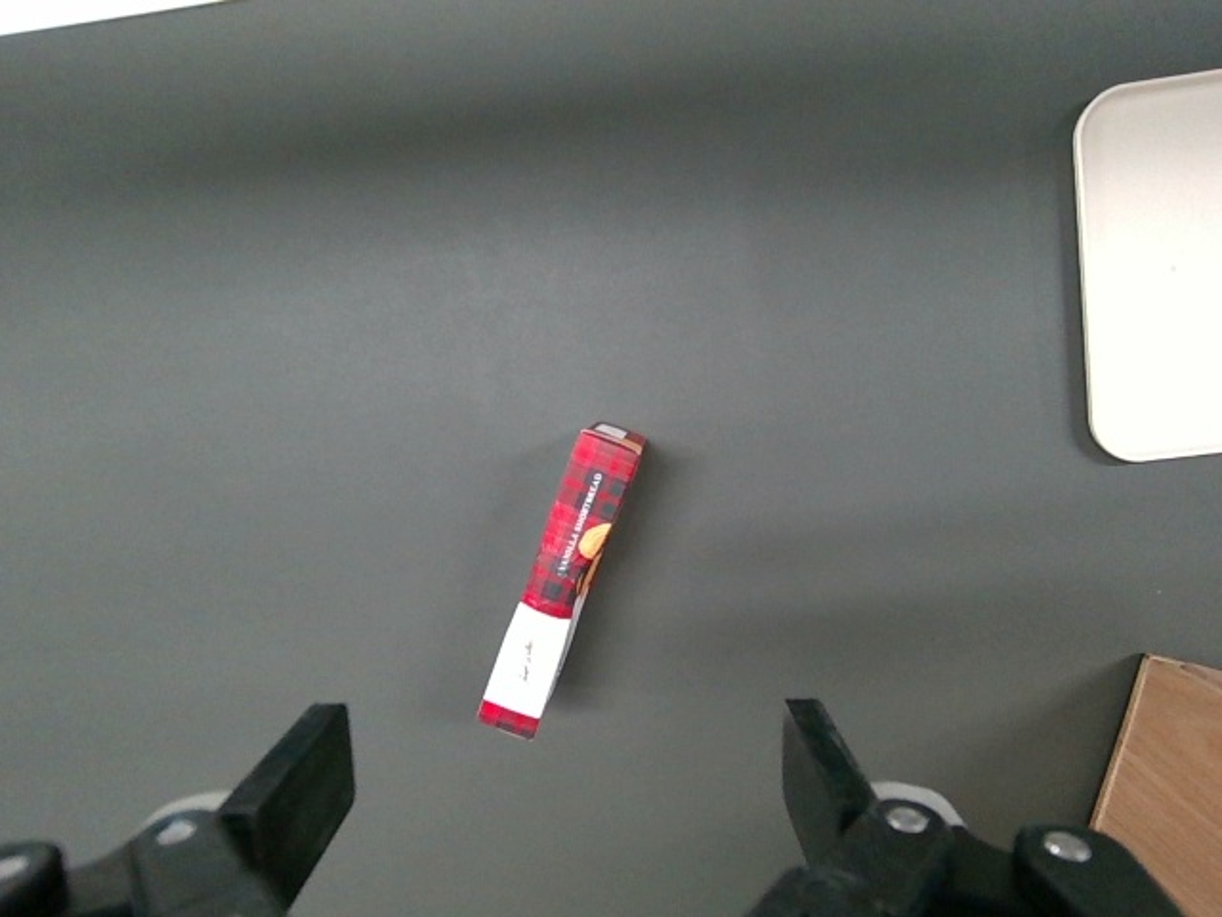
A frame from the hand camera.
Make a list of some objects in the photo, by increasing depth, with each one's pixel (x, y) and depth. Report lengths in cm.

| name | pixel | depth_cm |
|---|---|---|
| red plaid box | [604, 461] | 48.8 |
| brown wooden block | [1159, 795] | 52.6 |
| white tray | [1148, 155] | 52.9 |

